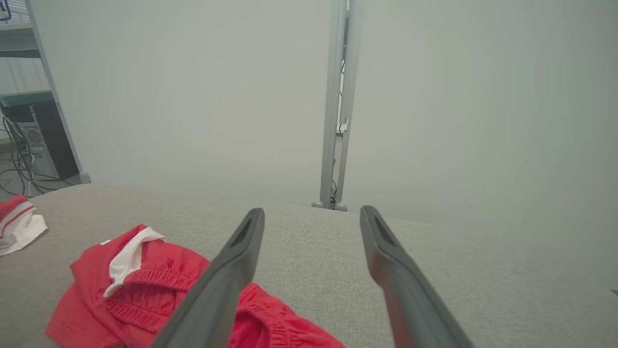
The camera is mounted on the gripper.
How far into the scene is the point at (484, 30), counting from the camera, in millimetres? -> 512 millimetres
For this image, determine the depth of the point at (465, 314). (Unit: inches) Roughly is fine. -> 10 inches
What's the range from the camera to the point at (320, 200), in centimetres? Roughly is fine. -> 76 centimetres
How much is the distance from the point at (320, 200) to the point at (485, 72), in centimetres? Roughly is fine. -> 53 centimetres
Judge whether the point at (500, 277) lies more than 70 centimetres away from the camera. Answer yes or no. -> no
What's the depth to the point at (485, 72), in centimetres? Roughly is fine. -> 54 centimetres
